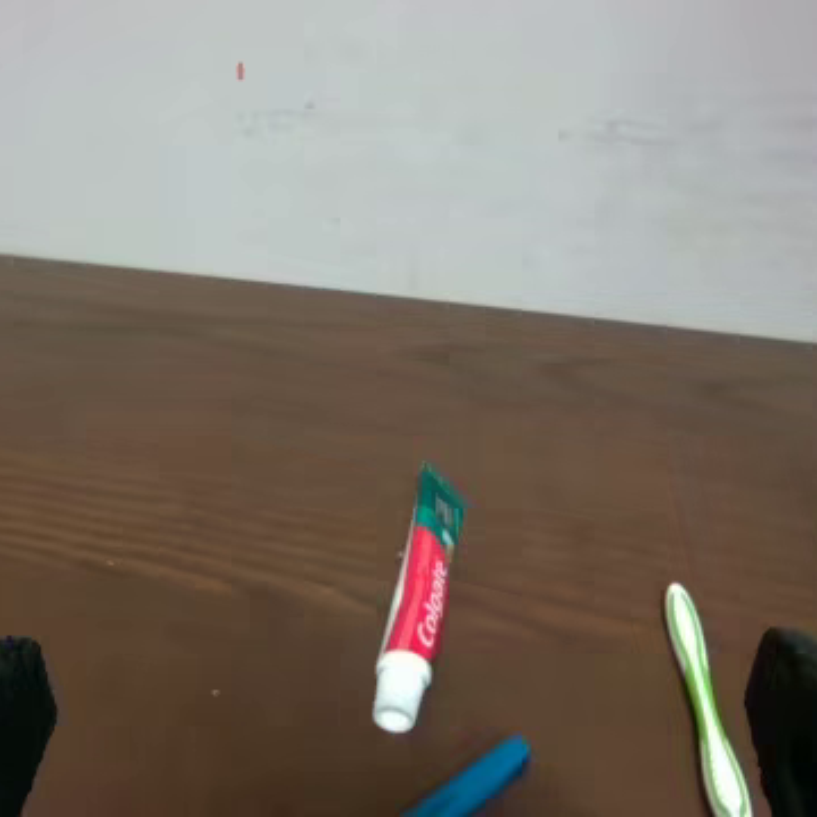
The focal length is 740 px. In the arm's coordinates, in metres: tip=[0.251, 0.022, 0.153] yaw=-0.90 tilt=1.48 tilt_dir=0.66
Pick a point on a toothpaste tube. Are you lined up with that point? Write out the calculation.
Toothpaste tube: at (418, 600)
Where the gripper would land if it went straight down: below the image
Gap right in the image ≈ 0.027 m
Gap up in the image ≈ 0.157 m
Image right, in the arm's axes = (cos(yaw), sin(yaw)) = (cos(-0.90), sin(-0.90)) = (0.622, -0.783)
Image up, in the arm's axes = (-sin(yaw), cos(yaw)) = (0.783, 0.622)
Move = gap right · image right + gap up · image up = 0.027 · (0.622, -0.783) + 0.157 · (0.783, 0.622) = (0.140, 0.077) m
New position = tip + move = (0.251, 0.022) + (0.140, 0.077) = (0.391, 0.099) m
Length of the move = √(0.140² + 0.077²) = 0.160 m
Lined up (within 0.02 m)? 0.160 ≥ 0.02, so no
